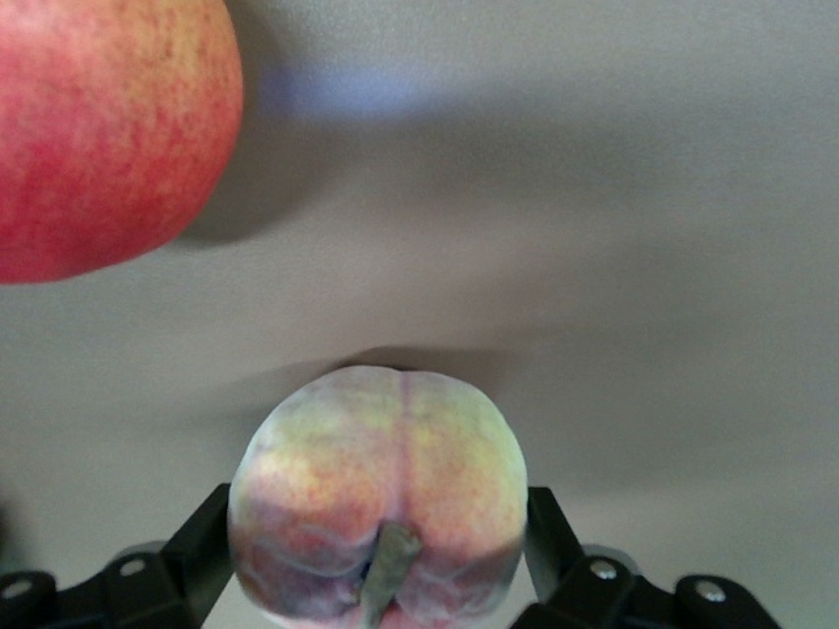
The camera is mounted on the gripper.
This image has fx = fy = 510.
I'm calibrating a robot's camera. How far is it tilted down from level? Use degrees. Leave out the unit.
66
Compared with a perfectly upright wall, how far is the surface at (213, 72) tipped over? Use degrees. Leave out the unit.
9
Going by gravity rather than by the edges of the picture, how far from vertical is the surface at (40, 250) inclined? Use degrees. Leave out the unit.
34
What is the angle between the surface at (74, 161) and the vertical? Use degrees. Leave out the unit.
47
